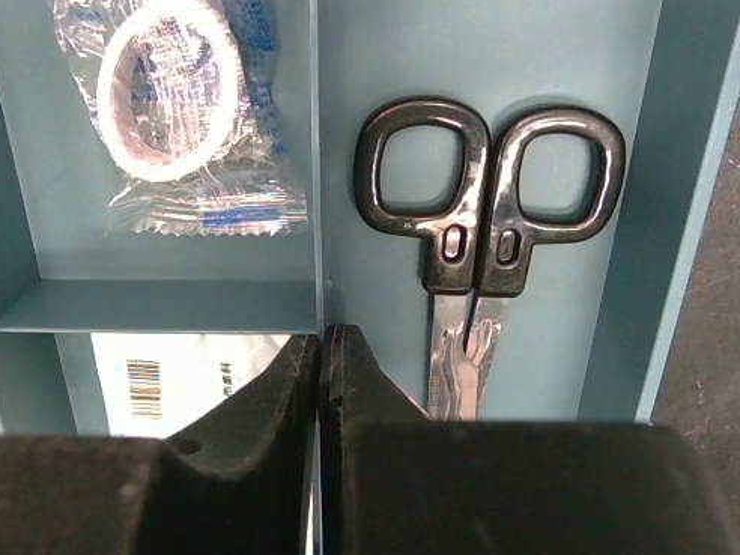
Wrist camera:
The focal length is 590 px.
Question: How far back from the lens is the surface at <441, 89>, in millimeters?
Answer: 134 millimeters from the camera.

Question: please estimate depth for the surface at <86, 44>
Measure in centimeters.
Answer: About 12.5 centimeters from the camera.

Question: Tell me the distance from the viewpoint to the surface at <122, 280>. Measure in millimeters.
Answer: Estimated at 150 millimeters.

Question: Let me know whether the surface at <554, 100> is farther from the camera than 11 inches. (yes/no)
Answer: No.

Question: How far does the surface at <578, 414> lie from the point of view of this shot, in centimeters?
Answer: Estimated at 17.7 centimeters.

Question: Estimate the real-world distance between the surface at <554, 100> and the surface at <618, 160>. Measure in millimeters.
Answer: 21 millimeters

